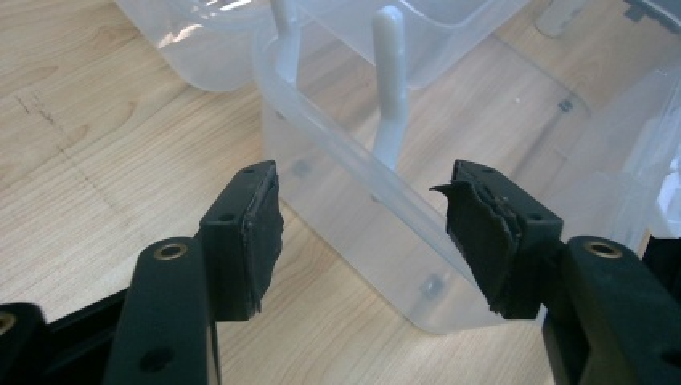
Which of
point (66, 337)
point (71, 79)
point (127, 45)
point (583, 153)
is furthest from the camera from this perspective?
point (583, 153)

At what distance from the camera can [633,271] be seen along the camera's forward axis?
0.210ft

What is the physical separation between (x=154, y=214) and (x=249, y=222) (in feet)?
0.540

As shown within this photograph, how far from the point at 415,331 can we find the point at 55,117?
0.272m

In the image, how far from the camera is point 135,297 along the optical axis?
0.060 metres

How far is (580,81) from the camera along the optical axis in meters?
0.372

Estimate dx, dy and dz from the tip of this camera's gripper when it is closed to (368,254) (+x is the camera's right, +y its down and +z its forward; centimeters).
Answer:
(1.1, 4.0, 9.3)

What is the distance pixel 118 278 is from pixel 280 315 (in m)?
0.093

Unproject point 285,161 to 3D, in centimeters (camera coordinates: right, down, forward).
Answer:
(-3.2, -1.8, 20.0)

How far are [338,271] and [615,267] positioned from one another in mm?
168

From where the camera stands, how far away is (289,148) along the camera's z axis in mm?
186

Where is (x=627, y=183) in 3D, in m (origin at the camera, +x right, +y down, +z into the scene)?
(0.144, -0.005, 0.174)

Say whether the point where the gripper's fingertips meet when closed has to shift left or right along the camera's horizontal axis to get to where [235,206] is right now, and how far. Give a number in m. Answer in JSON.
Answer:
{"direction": "left", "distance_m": 0.030}

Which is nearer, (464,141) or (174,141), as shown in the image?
(174,141)

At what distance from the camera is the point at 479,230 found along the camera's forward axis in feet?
0.297

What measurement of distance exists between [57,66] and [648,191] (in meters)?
0.373

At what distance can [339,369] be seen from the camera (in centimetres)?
19.5

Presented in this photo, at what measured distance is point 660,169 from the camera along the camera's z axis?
0.178 m

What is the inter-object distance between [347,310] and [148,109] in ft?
0.641

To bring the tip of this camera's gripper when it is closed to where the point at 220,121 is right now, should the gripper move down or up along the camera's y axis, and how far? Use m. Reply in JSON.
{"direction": "up", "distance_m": 0.048}

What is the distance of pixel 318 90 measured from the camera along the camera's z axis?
0.287 metres

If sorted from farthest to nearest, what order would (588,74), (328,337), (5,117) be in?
(588,74)
(5,117)
(328,337)

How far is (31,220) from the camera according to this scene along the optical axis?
0.651 feet

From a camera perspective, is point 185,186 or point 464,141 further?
point 464,141

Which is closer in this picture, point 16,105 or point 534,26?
point 16,105

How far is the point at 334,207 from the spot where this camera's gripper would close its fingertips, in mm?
85

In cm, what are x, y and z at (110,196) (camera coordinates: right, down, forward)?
(-14.2, 0.2, 21.3)
